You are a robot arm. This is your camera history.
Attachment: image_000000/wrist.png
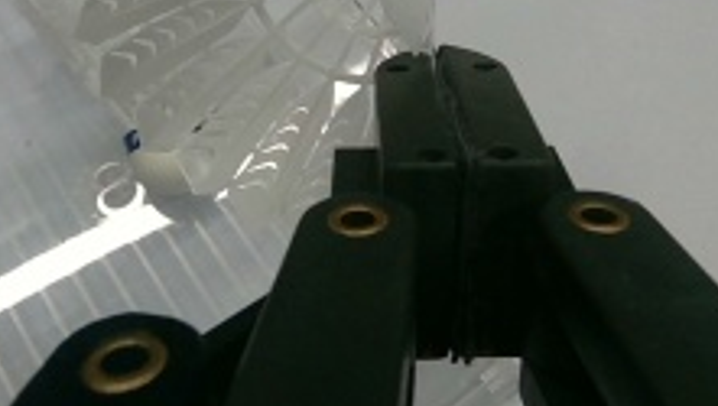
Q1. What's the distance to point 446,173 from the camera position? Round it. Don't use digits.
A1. Nine centimetres

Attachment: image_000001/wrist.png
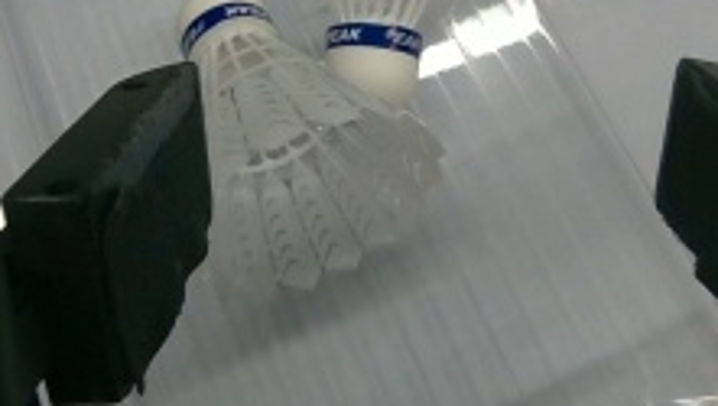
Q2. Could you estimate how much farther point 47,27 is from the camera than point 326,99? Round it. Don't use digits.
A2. Four centimetres

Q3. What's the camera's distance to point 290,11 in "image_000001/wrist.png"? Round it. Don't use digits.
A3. Twenty-one centimetres

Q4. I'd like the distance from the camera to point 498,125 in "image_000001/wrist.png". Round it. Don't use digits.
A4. Twenty-one centimetres

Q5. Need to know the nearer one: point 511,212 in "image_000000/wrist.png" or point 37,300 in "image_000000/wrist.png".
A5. Point 511,212 in "image_000000/wrist.png"

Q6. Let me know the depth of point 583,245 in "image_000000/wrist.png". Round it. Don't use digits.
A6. Seven centimetres

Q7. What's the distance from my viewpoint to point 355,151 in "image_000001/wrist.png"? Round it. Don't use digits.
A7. Seventeen centimetres

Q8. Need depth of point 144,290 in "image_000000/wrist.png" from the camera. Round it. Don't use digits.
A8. Twenty-four centimetres

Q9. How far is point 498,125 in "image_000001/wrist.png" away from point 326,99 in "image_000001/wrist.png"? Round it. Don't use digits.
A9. Six centimetres

